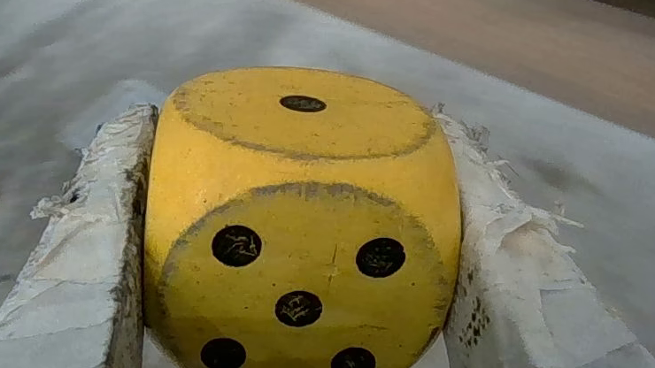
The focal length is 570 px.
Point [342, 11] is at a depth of 47.4 inches.
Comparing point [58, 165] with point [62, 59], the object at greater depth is point [62, 59].
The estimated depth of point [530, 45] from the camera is 44.1 inches.
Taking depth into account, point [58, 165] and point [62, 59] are 12.1 inches apart.
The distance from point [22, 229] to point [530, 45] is 38.0 inches.
